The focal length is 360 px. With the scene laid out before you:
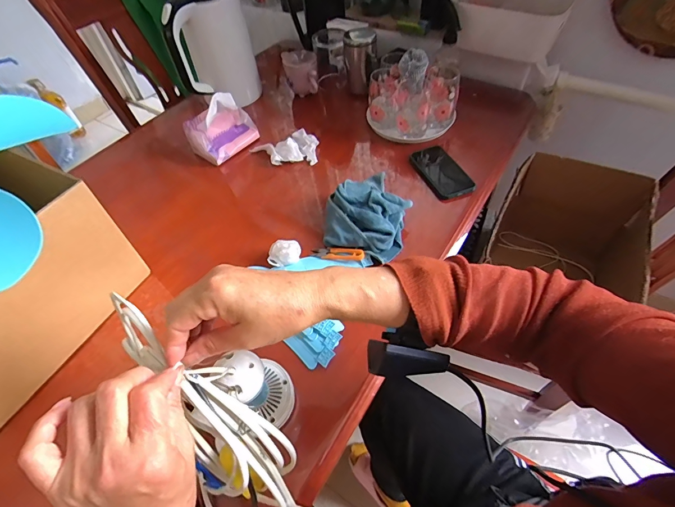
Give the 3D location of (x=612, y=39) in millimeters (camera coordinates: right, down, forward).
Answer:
(607, -472, 786)

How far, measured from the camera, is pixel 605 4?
738mm

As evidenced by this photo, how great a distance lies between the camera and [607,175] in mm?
699

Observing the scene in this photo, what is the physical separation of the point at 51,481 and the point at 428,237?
0.544 meters

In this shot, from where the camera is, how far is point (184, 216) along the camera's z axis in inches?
26.65

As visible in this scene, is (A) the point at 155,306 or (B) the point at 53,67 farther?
(B) the point at 53,67

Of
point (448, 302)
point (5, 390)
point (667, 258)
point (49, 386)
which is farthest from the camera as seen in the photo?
point (667, 258)

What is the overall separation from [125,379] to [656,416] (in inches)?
13.51

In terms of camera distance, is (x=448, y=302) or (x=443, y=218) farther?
(x=443, y=218)

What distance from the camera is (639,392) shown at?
23.7 centimetres

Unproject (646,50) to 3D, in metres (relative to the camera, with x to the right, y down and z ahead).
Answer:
(0.689, -0.452, 0.797)

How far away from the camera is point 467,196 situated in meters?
0.623

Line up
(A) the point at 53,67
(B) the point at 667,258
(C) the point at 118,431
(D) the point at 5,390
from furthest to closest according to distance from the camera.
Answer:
(A) the point at 53,67, (B) the point at 667,258, (D) the point at 5,390, (C) the point at 118,431

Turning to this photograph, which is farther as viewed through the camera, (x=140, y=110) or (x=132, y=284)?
(x=140, y=110)

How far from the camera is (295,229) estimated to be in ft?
2.075

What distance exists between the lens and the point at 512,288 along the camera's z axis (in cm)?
29.8

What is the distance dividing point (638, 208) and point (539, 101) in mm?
335

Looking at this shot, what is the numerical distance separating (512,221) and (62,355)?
3.009 ft

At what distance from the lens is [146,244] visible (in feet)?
2.065

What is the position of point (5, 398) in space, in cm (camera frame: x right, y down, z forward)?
(-40.2, 17.5, 43.2)

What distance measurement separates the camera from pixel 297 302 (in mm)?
269

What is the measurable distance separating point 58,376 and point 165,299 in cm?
16.3
